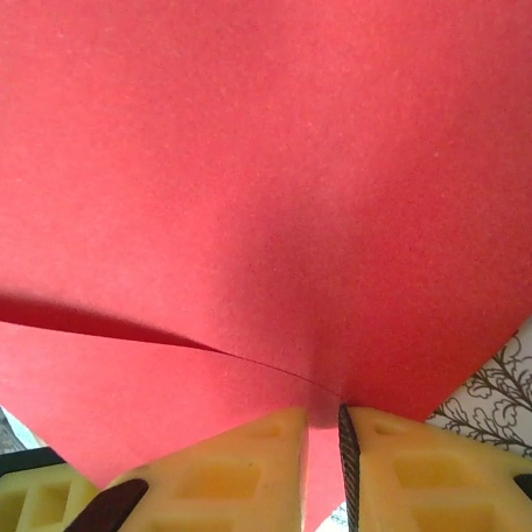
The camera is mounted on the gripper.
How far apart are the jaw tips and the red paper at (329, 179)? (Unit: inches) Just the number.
2.1
